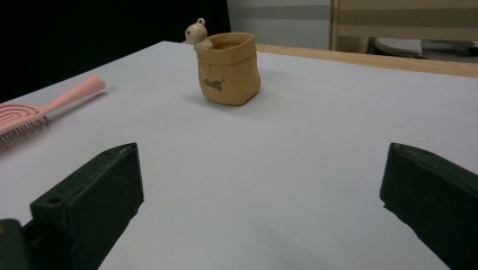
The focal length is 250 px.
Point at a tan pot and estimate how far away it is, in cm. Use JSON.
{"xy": [228, 68], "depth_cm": 29.4}
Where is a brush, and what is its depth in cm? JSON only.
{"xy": [34, 109], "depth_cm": 36.5}
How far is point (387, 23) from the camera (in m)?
1.208
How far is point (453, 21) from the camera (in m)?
1.070
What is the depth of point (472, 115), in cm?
23.6
